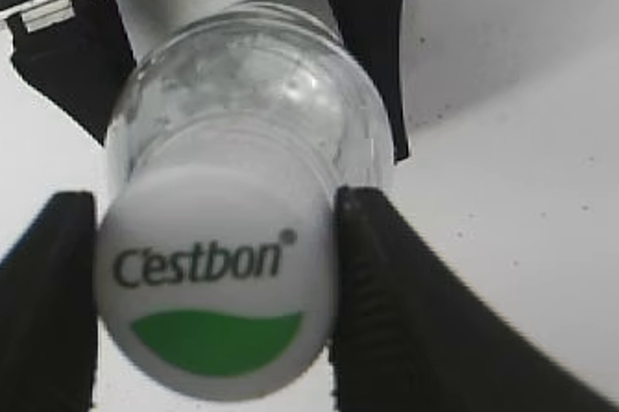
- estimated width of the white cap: 2.9 cm
